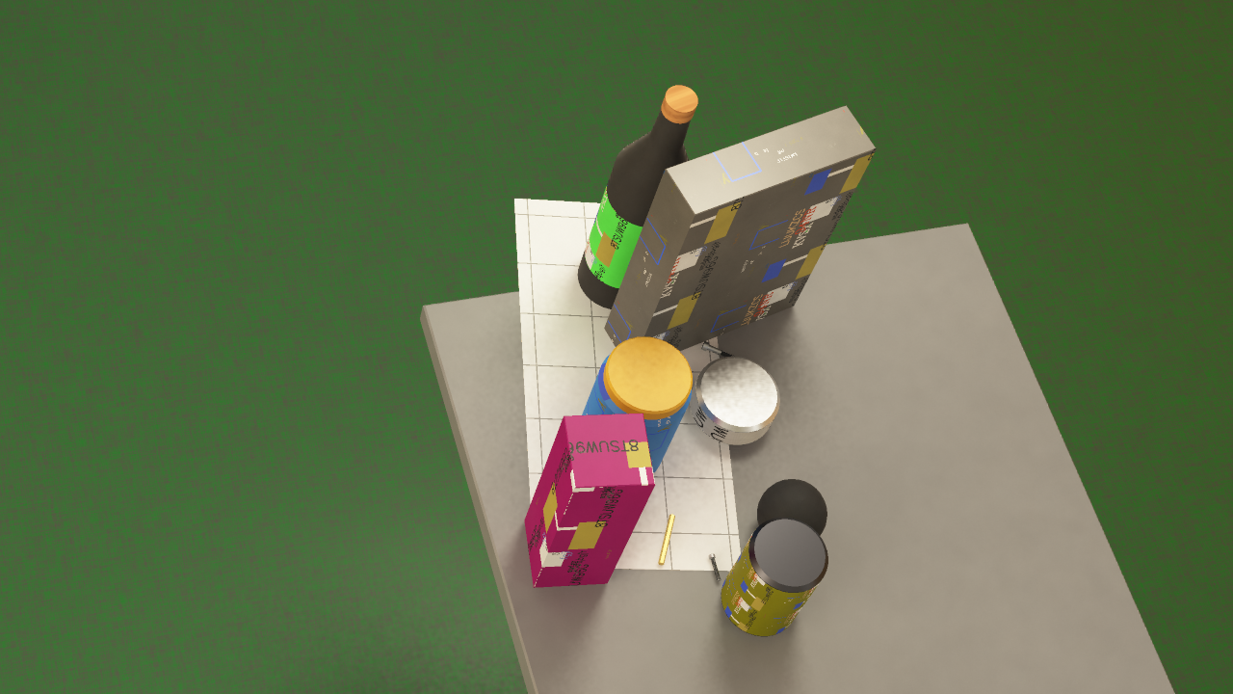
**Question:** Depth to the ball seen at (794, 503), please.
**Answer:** 1.90 meters

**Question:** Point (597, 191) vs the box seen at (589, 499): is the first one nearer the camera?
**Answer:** no

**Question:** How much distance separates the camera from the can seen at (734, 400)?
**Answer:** 1.98 meters

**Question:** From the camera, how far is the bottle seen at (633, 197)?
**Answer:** 1.89 meters

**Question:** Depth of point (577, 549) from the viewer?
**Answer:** 1.81 meters

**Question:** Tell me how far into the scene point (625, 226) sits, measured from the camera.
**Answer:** 1.93 meters

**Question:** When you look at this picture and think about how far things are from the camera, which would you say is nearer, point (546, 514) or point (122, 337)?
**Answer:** point (546, 514)

